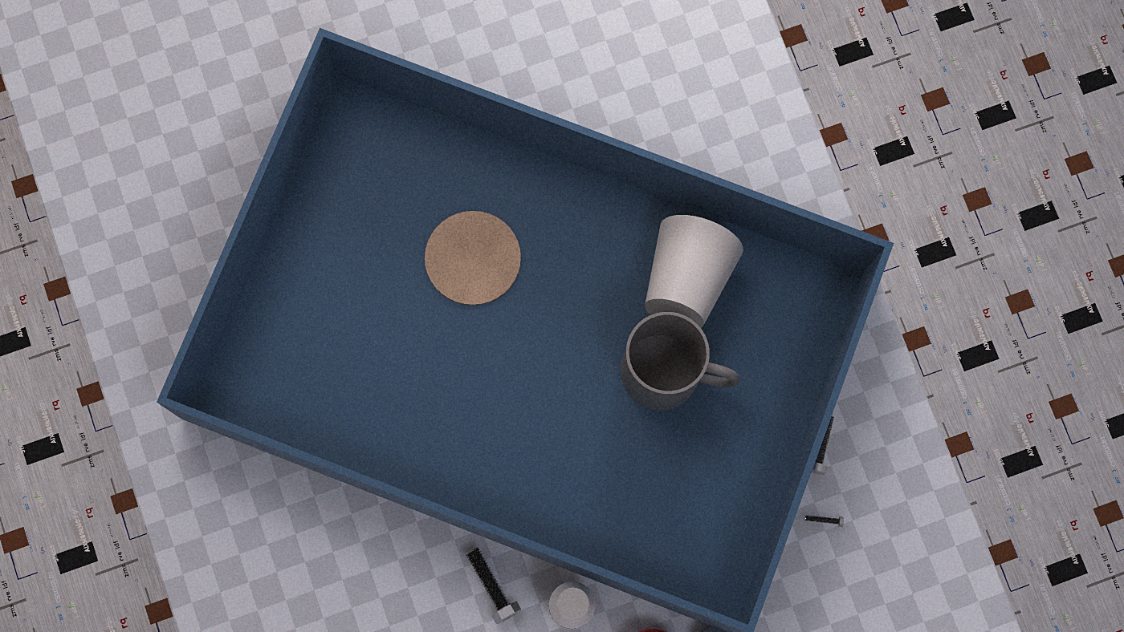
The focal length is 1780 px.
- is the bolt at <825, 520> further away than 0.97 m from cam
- Yes.
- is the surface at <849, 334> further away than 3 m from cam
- No.
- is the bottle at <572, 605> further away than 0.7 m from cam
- Yes.
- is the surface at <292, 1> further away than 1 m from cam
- Yes.
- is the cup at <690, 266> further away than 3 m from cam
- No.
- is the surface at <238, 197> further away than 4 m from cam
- No.
